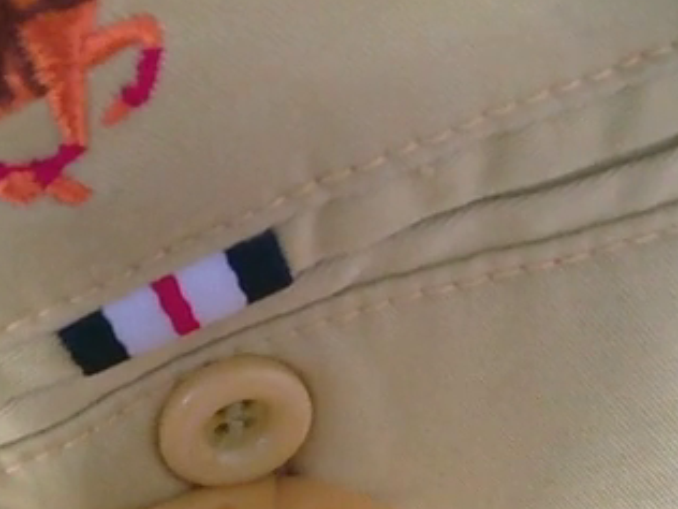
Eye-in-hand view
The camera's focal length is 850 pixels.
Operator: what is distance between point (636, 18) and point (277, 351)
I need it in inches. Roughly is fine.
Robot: Approximately 2 inches.
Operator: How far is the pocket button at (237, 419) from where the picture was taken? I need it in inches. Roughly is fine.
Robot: Approximately 3 inches.
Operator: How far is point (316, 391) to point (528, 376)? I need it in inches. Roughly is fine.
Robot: Approximately 1 inch.
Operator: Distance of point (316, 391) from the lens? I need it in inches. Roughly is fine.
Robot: Approximately 4 inches.
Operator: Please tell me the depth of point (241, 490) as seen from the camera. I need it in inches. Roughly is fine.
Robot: Approximately 3 inches.
